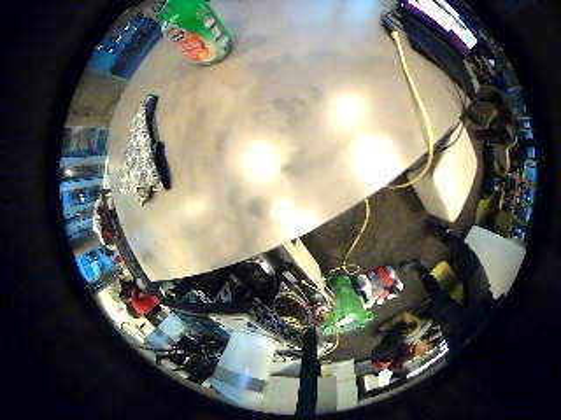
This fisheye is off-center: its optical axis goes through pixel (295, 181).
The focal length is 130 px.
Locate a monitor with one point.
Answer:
(442,18)

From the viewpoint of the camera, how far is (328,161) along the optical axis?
0.18 metres

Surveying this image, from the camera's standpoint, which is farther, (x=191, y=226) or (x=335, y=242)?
(x=335, y=242)

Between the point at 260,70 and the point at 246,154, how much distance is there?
0.14 metres

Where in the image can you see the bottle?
[193, 27]

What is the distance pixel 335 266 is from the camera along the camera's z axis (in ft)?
2.91

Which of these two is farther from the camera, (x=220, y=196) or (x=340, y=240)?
(x=340, y=240)

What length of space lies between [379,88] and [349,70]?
0.189 ft

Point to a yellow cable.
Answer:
(421,109)

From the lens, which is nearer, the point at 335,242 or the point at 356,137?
the point at 356,137

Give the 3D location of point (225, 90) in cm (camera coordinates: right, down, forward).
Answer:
(-13.1, -14.5, 18.2)

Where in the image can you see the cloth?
(141,151)

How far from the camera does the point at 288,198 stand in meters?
0.19

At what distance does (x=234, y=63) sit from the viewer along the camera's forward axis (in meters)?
0.18

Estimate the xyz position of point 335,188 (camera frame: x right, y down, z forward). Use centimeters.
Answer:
(4.9, 1.9, 18.6)

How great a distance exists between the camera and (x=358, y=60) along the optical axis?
0.17m

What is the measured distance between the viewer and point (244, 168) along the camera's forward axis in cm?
19.1

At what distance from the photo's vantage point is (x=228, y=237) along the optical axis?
0.20m

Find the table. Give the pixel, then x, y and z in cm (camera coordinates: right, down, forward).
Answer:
(298, 158), at (-0.3, -2.3, 18.6)

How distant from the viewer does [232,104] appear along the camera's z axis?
7.23 inches

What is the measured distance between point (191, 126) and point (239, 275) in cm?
68.1

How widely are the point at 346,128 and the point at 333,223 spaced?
0.82 meters
